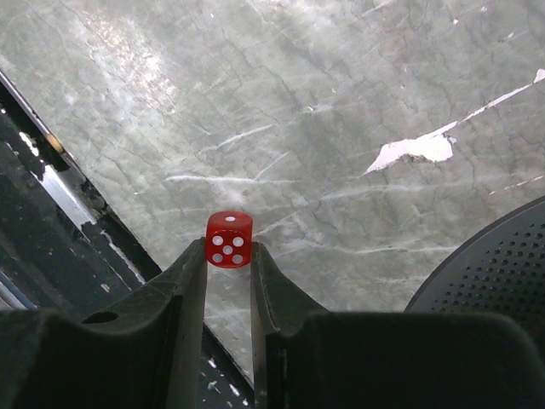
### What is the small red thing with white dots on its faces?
A die

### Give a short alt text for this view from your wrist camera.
Gripper fingers at a red die over a worn grey surface

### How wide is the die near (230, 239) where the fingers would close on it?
0.02 m wide.

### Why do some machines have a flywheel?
A flywheel stores rotational energy and helps keep the machine's speed steady.

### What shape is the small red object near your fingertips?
It is a cube with rounded corners and edges.

